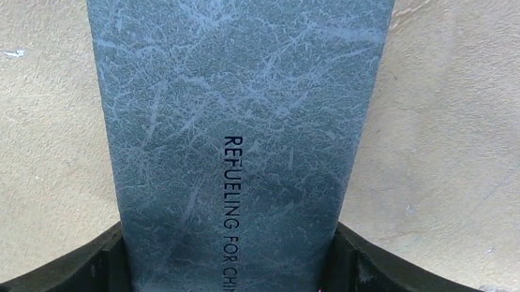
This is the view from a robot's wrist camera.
1. from the fingertips, is the grey-blue case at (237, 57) under 0.1 m away
Write 1 for yes and 0 for no.
1
